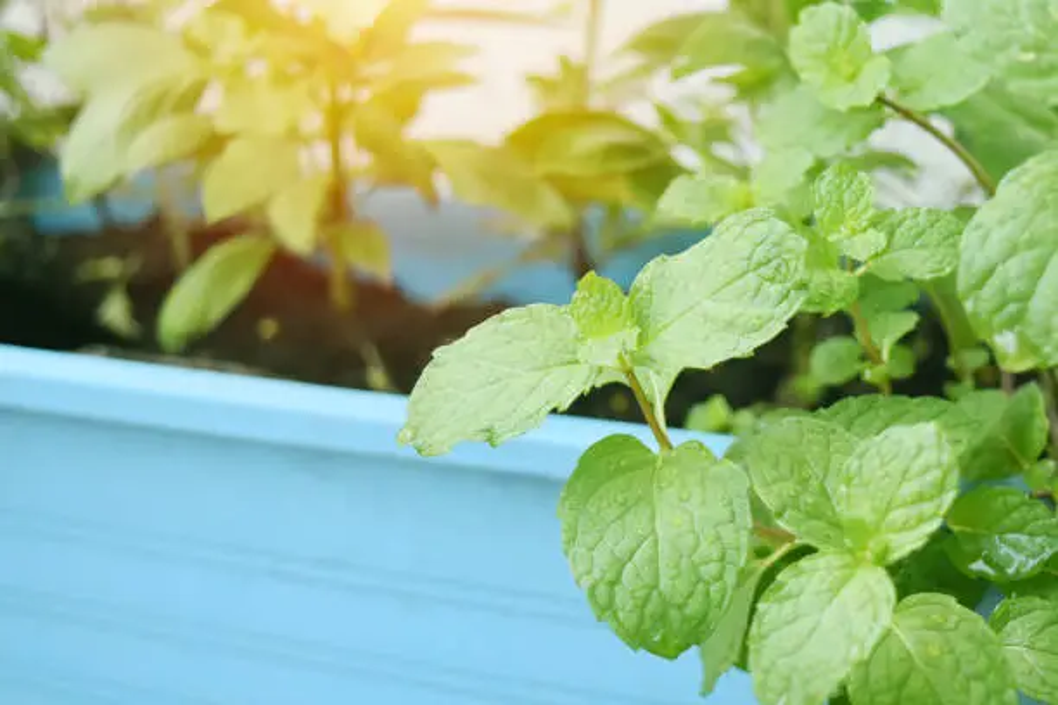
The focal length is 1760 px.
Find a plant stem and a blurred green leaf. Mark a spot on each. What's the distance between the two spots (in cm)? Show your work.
Plant stem: at (337, 208), depth ≈ 61.0 cm
Blurred green leaf: at (586, 144), depth ≈ 56.3 cm
Gap across the image ≈ 8.6 cm
Depth gap = 61.0 - 56.3 = 4.7 cm
Straight-line distance = √(gap across the image² + depth gap²) = √(8.6² + 4.7²) = 9.8 cm
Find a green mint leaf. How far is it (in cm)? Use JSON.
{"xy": [656, 539], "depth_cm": 39.5}
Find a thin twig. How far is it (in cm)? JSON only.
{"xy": [944, 142], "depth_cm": 45.4}
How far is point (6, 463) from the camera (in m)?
0.53
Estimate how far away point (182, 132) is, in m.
0.57
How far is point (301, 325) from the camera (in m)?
0.64
